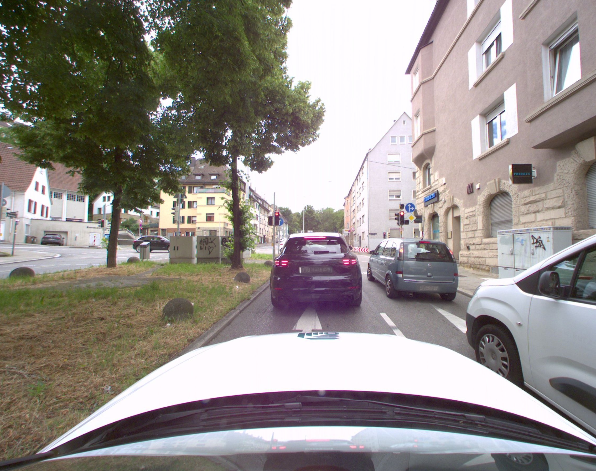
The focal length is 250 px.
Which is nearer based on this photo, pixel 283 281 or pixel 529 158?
pixel 283 281

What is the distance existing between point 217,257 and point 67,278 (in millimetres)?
5590

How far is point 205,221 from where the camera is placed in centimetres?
4838

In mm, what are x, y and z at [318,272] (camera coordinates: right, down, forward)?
(415, 706, 4943)

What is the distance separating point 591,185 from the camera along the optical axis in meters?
6.12

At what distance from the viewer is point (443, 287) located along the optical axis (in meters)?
5.88

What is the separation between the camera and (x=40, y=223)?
118 ft

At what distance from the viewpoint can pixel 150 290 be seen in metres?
5.92

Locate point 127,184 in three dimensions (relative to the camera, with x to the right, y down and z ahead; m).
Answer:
(-6.49, -1.95, 10.25)

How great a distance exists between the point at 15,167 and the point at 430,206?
48.7 metres

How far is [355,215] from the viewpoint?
49642 mm

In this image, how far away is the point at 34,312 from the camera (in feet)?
13.9

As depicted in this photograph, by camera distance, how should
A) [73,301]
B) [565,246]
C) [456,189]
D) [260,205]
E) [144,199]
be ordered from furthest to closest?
[260,205] > [456,189] > [144,199] > [73,301] > [565,246]

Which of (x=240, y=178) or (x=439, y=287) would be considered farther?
(x=240, y=178)

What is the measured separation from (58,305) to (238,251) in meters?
5.99

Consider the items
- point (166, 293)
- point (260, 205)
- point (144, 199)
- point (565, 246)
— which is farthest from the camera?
point (260, 205)

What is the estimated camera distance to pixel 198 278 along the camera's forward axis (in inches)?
320

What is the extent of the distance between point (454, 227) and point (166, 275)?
1345cm

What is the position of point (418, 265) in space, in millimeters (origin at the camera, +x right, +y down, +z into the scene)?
(2944, 713, 6025)

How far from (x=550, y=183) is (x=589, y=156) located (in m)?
1.21

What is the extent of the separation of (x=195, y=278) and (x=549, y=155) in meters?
11.4

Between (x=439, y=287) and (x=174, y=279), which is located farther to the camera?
(x=174, y=279)

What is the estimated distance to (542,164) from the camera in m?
7.28
